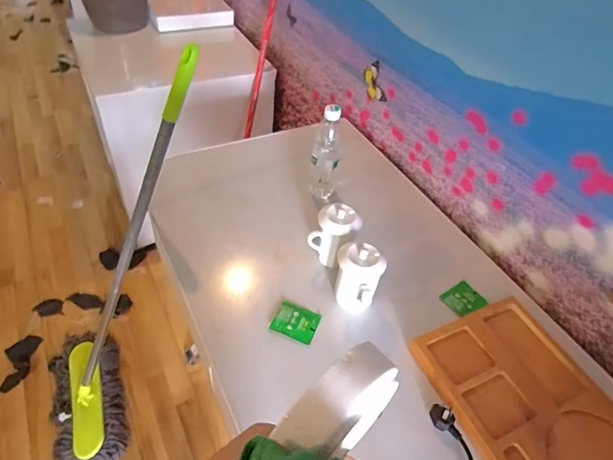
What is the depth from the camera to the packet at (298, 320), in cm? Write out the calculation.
Edge pixels: (275, 314), (316, 331)
Real span across the view ≈ 7.3 cm
Span in the image = √((316 − 275)² + (331 − 314)²) = 44 px
Focal length ≈ 420 px
Depth = focal length × real span / span in the image = 420 × 7.3 / 44 = 69.7 cm
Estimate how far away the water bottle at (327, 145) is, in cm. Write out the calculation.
Edge pixels: (332, 103), (321, 199)
Real span across the view ≈ 18.5 cm
Span in the image = √((332 − 321)² + (199 − 103)²) = 97 px
Depth = focal length × real span / span in the image = 420 × 18.5 / 97 = 80.1 cm
